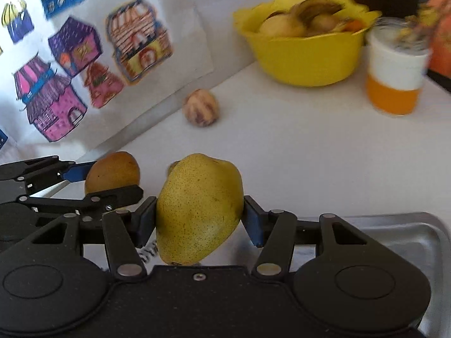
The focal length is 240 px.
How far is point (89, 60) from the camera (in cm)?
25.1
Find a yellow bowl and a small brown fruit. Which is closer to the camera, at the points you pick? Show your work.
Yellow bowl: pixel (324, 59), depth ~ 24.3 cm
Small brown fruit: pixel (201, 109), depth ~ 29.8 cm
Comparison: 24.3 < 29.8
Closer to the camera: yellow bowl
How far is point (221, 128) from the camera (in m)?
0.30
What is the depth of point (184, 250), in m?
0.11
